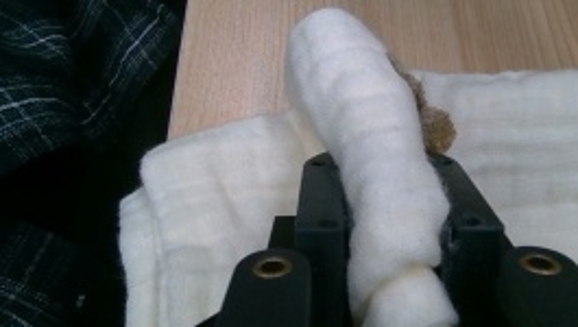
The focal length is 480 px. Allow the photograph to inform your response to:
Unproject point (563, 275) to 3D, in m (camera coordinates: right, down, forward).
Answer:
(0.037, 0.015, 0.060)

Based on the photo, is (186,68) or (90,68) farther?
(90,68)

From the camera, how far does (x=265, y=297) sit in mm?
62

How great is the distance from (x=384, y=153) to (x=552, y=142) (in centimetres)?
5.7

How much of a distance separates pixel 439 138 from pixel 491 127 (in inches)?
0.77

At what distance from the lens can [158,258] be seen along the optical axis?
10.2 centimetres

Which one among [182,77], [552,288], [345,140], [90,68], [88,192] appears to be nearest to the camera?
[552,288]

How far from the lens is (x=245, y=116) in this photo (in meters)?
0.13

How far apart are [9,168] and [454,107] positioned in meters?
0.14

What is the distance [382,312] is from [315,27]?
6.4cm

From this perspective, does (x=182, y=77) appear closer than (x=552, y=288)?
No

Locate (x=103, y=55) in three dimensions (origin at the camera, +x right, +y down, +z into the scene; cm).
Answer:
(-9.4, -5.6, 25.3)

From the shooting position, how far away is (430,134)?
0.348 ft

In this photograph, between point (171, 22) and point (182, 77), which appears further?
point (171, 22)

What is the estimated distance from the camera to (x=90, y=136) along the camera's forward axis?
0.26 m

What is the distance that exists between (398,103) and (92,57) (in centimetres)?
21.2

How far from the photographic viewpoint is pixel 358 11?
0.466 ft

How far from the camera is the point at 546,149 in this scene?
4.43 inches

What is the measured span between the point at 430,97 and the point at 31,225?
0.16m

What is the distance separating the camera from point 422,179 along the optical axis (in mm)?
79

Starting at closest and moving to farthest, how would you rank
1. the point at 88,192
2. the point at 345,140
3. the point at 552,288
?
the point at 552,288
the point at 345,140
the point at 88,192

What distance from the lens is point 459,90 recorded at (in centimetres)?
12.3

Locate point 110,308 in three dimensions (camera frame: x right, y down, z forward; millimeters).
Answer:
(-72, 59, 201)
